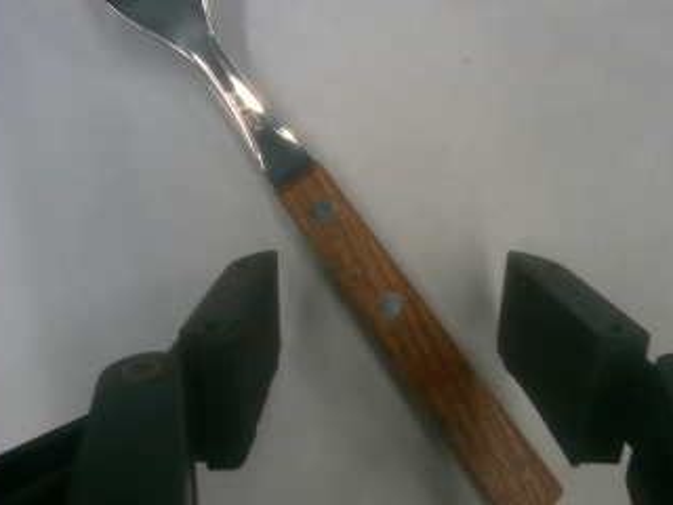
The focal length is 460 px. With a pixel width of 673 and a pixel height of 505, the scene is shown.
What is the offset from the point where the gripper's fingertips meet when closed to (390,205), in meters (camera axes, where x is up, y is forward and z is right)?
(0.019, 0.004, 0.002)

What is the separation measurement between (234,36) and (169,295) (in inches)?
2.69

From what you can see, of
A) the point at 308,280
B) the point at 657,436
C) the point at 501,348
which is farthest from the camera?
the point at 308,280

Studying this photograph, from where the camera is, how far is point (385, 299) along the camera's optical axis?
0.353 feet

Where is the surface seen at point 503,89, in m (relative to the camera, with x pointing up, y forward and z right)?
(0.042, 0.116, 0.043)

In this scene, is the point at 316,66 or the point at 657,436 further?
the point at 316,66

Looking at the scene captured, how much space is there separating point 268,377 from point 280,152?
0.182ft

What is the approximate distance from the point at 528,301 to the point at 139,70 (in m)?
0.11

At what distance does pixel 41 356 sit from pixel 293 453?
0.226 feet

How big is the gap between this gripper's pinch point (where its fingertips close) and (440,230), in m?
0.02

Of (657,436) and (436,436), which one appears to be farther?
(436,436)

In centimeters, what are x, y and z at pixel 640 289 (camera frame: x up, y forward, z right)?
(-0.9, 11.4, 7.8)

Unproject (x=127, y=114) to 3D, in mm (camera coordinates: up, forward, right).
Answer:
(35, 118, -54)

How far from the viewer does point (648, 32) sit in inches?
4.54

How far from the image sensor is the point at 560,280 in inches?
3.13

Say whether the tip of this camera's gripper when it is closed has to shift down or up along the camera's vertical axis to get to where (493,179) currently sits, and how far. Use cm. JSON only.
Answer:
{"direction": "up", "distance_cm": 2.5}

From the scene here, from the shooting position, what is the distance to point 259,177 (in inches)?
4.60

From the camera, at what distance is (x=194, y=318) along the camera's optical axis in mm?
70

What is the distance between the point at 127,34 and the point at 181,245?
5.6cm

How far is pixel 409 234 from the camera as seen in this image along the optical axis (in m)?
0.12

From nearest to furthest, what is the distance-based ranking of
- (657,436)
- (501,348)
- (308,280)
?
(657,436) → (501,348) → (308,280)

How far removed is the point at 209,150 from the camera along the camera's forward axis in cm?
11.7

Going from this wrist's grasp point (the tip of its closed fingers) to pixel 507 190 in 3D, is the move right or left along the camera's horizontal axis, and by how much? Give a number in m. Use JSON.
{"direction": "right", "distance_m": 0.032}

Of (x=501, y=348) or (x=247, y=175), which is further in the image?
(x=247, y=175)

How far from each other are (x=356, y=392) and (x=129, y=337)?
5.9cm

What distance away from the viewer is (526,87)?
0.380 ft

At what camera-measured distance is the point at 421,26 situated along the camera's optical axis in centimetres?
11.7
